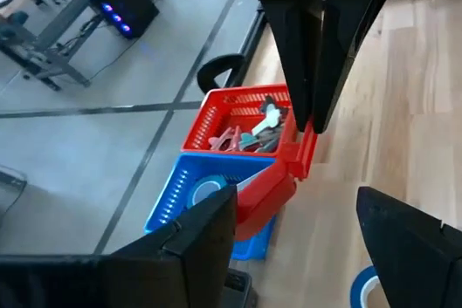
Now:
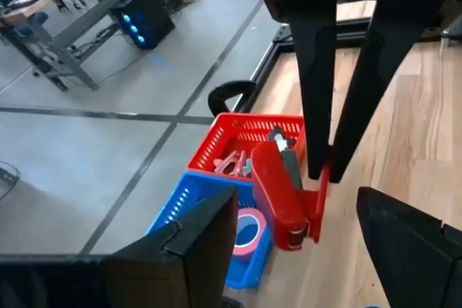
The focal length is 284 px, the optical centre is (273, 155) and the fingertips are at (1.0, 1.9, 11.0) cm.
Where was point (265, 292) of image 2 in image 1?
[272, 262]
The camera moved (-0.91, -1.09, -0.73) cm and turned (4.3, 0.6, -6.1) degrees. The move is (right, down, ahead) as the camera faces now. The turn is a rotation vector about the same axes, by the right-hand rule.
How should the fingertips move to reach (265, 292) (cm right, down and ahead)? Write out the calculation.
Match in image 1: (272, 262)
Lens distortion: small
Without the rotation = (272, 262) rotated by (-4.3, -0.6, 6.1) degrees = (256, 286)
Shift in x = 256 − 265 = -9 px, too small to triangulate
Depth ≈ 31.3 cm
Right of the camera ≈ -1.0 cm
Down from the camera ≈ 15.3 cm
Offset = (right, down, depth) − fingertips = (-1.0, 15.3, 31.3) − (1.0, 1.9, 11.0) = (-2.0, 13.4, 20.3) cm
Between the fingers? no
